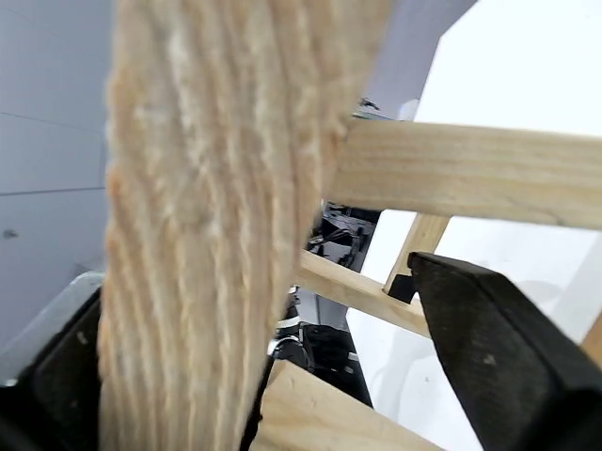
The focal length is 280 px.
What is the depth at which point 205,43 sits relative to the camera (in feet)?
0.245

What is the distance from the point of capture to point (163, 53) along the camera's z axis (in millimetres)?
70

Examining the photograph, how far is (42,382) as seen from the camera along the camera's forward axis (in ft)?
0.247

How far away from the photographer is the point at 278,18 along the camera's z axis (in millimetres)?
64

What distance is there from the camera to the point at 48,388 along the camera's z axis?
2.81 inches

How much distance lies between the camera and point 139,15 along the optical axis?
6.2 centimetres

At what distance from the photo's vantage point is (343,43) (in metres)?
0.079

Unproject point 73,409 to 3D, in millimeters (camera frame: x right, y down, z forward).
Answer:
(-57, 43, 73)

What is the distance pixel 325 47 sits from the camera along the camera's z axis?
0.079 m
